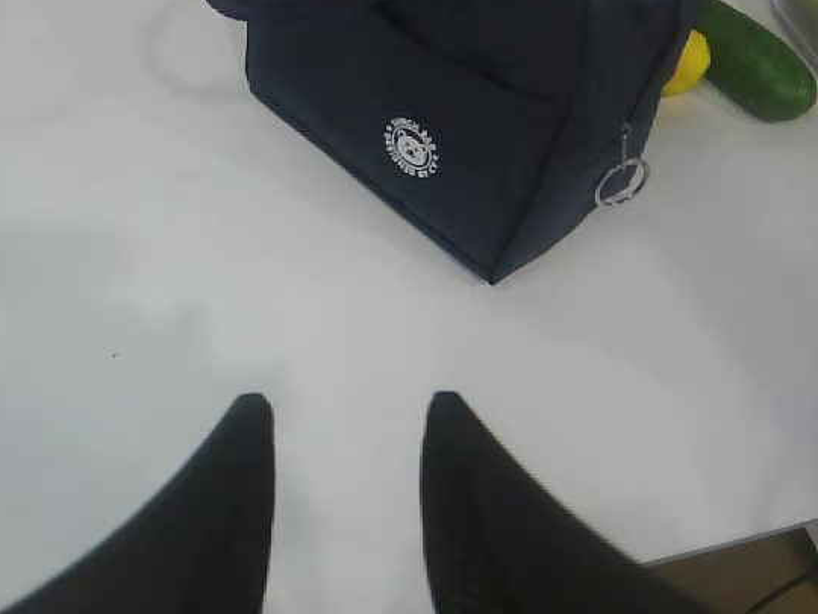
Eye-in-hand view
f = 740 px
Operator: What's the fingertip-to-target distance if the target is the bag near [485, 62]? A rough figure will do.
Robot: 23cm
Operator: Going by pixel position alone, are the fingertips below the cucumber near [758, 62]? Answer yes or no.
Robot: yes
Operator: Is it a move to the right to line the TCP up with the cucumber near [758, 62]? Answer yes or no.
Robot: yes
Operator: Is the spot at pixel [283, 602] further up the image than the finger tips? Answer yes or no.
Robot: no
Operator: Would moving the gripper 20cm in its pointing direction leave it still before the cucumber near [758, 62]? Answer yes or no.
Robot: yes
